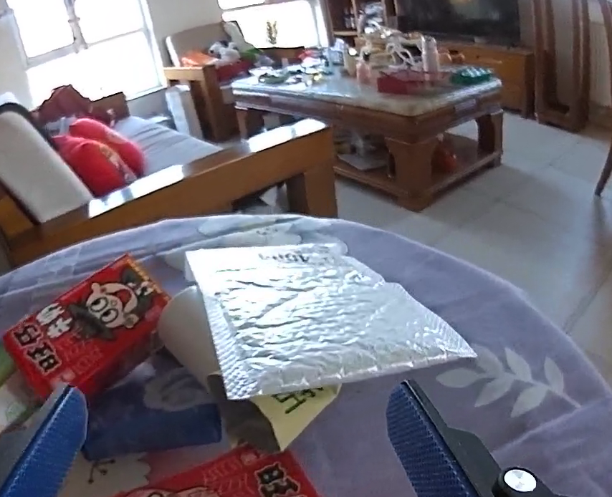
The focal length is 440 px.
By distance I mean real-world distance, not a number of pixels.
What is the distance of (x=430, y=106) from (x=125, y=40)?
2481mm

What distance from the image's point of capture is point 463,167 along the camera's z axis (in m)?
1.91

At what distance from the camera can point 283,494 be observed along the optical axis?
135 millimetres

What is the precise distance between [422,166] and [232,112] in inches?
58.90

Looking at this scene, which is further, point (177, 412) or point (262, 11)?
point (262, 11)

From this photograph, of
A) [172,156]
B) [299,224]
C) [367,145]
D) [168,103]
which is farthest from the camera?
[168,103]

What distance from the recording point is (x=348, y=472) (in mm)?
184

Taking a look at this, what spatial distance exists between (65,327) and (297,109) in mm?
2067

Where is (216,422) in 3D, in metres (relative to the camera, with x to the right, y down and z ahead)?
(-0.038, 0.077, 0.182)

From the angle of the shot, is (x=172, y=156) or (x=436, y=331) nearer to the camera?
(x=436, y=331)

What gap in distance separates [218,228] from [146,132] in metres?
2.05

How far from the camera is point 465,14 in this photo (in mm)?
2931

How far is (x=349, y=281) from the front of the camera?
0.22 metres

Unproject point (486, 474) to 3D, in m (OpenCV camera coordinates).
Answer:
(0.037, 0.042, 0.073)

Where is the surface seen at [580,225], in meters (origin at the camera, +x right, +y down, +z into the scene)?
(1.151, -0.115, 1.593)

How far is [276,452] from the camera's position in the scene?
0.15m

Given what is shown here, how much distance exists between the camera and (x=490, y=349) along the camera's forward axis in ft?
0.78

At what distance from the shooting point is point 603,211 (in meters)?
1.66

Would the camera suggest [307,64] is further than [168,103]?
No

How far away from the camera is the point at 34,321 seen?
0.610 feet

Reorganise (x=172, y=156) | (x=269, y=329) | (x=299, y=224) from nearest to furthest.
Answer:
(x=269, y=329) → (x=299, y=224) → (x=172, y=156)

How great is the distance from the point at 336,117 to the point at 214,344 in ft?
6.08

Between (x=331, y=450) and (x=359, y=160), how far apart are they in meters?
1.97
